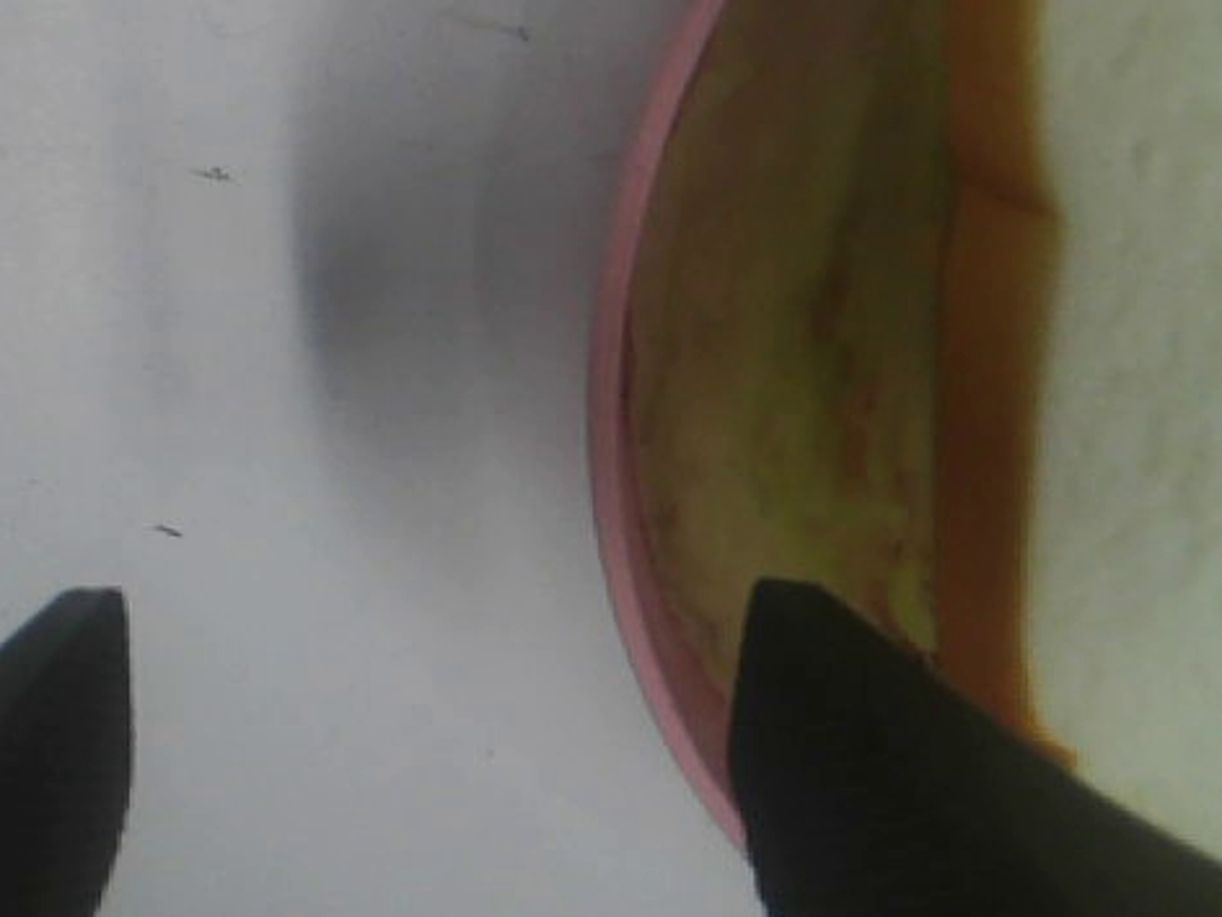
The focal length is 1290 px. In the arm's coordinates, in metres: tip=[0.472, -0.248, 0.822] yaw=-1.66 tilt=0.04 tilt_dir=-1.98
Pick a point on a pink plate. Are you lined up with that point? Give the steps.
Pink plate: pixel (635, 294)
Where the gripper would land: (407, 390)
Offset right in the image ≈ 0.028 m
Offset up in the image ≈ 0.020 m
Image right, in the arm's axes = (cos(yaw), sin(yaw)) = (cos(-1.66), sin(-1.66)) = (-0.089, -0.996)
Image up, in the arm's axes = (-sin(yaw), cos(yaw)) = (0.996, -0.089)
Move = offset right · image right + offset up · image up = 0.028 · (-0.089, -0.996) + 0.020 · (0.996, -0.089) = (0.017, -0.030) m
New position = tip + move = (0.472, -0.248) + (0.017, -0.030) = (0.489, -0.278) m
Distance to move = √(0.017² + (-0.030)²) = 0.034 m
Lined up (within 0.02 m)? 0.034 ≥ 0.02, so no
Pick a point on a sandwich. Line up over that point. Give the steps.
Sandwich: pixel (1161, 239)
Where the gripper would land: (407, 390)
Offset right in the image ≈ 0.071 m
Offset up in the image ≈ 0.037 m
Image right, in the arm's axes = (cos(yaw), sin(yaw)) = (cos(-1.66), sin(-1.66)) = (-0.089, -0.996)
Image up, in the arm's axes = (-sin(yaw), cos(yaw)) = (0.996, -0.089)
Move = offset right · image right + offset up · image up = 0.071 · (-0.089, -0.996) + 0.037 · (0.996, -0.089) = (0.031, -0.074) m
New position = tip + move = (0.472, -0.248) + (0.031, -0.074) = (0.503, -0.322) m
Distance to move = √(0.031² + (-0.074)²) = 0.080 m
Lined up before the move (within 0.02 m)? 0.080 ≥ 0.02, so no
